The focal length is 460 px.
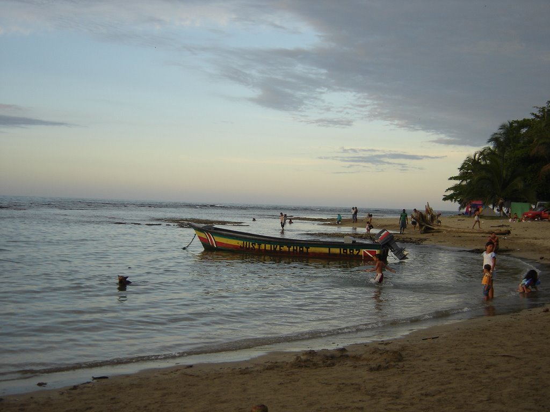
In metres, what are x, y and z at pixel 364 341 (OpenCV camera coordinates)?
(1.49, 2.27, 7.73)

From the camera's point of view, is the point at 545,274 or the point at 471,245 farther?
the point at 471,245

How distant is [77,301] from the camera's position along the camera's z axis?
10.9 meters

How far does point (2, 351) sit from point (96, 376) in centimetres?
220

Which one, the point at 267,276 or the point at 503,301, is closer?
the point at 503,301

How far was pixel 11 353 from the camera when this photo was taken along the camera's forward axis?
704 cm

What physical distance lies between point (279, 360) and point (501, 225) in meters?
33.3

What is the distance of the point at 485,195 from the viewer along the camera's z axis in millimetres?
46219

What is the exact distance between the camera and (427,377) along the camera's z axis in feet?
17.5

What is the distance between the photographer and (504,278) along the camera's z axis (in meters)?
15.4

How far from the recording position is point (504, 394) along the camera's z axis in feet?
15.3

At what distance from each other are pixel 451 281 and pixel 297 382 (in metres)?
11.0

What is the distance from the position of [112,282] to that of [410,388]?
10.8 metres

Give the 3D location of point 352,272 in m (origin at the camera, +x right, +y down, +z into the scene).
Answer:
(2.93, 2.54, 17.56)

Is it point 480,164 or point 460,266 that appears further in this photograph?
point 480,164

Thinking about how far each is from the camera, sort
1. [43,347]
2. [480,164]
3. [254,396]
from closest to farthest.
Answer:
[254,396], [43,347], [480,164]

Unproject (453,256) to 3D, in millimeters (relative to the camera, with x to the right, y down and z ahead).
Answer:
(8527, 2431, 22156)

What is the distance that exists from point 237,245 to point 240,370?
1617cm

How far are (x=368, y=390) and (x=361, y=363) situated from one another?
3.56 ft

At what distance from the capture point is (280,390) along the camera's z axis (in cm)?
516

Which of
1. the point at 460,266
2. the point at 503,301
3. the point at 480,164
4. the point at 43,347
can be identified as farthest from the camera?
the point at 480,164

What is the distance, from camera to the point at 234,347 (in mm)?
7582

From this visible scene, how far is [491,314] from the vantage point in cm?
970
